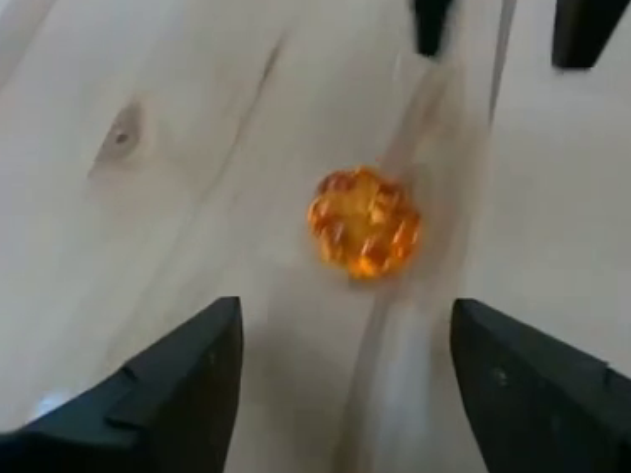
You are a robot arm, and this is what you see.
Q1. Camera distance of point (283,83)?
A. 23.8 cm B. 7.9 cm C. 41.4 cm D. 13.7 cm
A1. D

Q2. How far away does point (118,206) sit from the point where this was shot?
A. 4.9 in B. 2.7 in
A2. A

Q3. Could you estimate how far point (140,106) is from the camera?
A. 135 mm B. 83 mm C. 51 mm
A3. A

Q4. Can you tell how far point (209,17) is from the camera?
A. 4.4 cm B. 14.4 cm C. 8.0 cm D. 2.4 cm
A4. B

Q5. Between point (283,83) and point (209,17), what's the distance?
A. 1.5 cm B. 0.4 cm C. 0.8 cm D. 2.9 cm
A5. D

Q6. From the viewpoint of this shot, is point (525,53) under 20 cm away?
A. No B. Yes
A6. B

